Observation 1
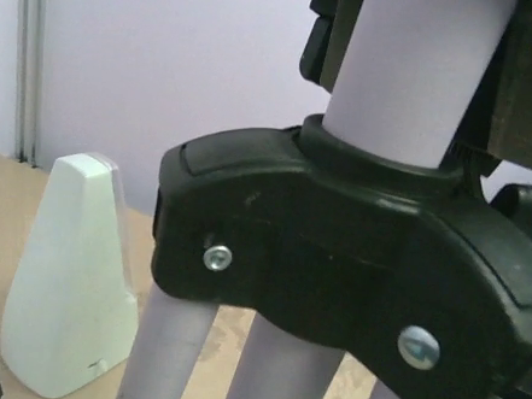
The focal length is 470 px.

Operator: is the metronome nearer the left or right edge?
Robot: Left.
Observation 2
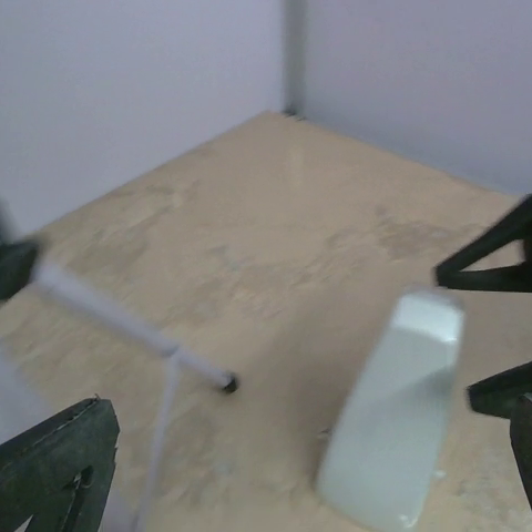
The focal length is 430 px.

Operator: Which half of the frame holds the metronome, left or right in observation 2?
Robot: Right.
